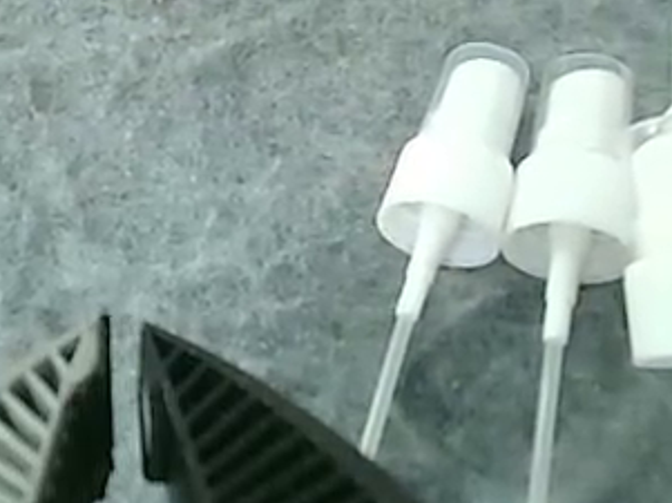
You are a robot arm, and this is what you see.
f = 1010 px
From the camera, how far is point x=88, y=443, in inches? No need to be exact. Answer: Approximately 4 in.
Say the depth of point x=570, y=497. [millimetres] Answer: Approximately 186 mm.
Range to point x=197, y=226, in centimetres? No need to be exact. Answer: Approximately 21 cm.
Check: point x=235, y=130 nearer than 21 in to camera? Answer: Yes.
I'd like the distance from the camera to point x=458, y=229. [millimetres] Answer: Approximately 190 mm.
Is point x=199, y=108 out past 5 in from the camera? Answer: Yes.
